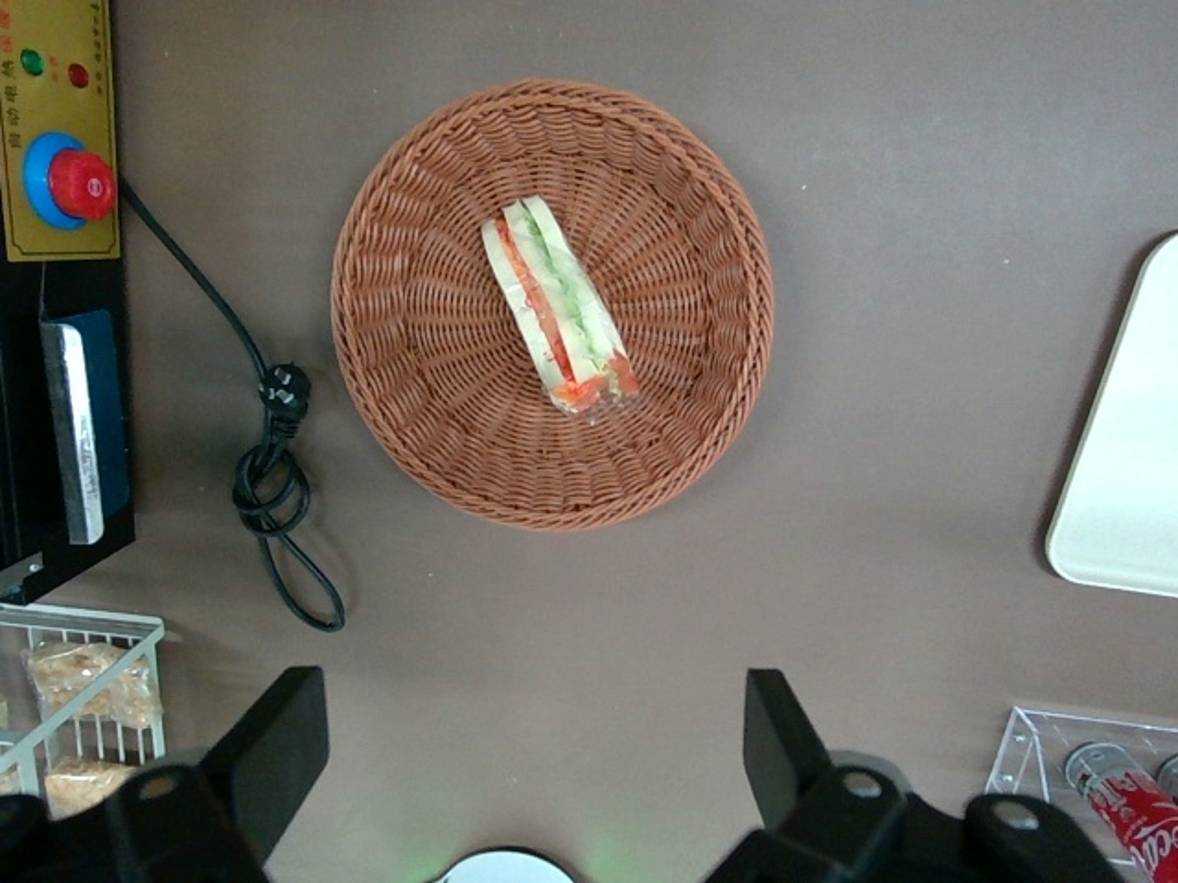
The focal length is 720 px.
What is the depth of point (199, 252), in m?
0.53
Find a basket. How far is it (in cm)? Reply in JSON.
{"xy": [396, 407], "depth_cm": 51.1}
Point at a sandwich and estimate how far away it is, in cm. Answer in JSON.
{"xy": [558, 308], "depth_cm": 42.6}
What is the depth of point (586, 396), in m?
0.44
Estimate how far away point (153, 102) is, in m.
0.50
